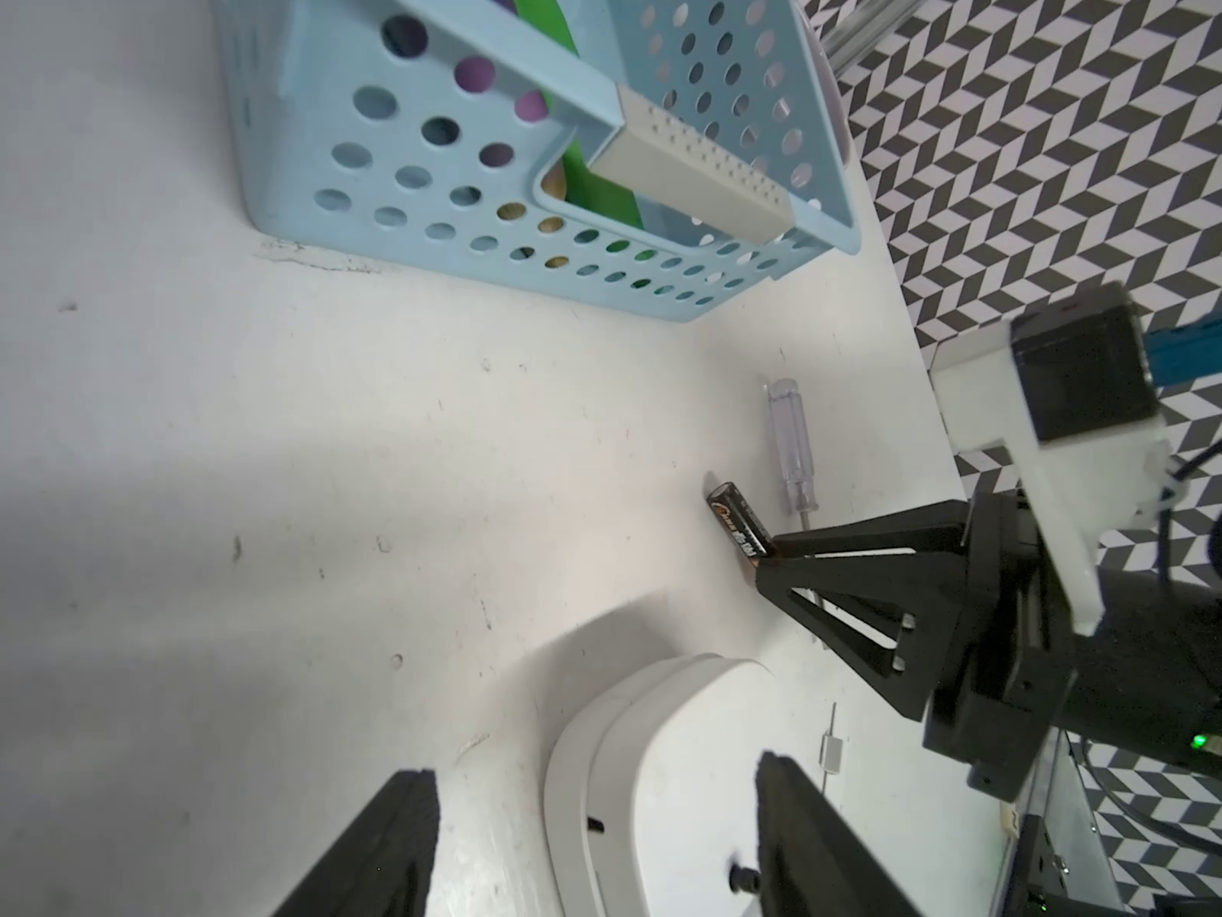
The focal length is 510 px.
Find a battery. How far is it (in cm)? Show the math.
Position in the image: (749, 536)
Endpoints: (716, 487), (764, 557)
Span in the image = √((764 - 716)² + (557 - 487)²) = 85 px
True span ≈ 3.8 cm
Distance from the camera = focal length × true span / span in the image = 510 × 3.8 / 85 = 22.8 cm
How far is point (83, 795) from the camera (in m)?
0.098
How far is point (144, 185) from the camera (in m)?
0.128
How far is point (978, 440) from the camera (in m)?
0.162
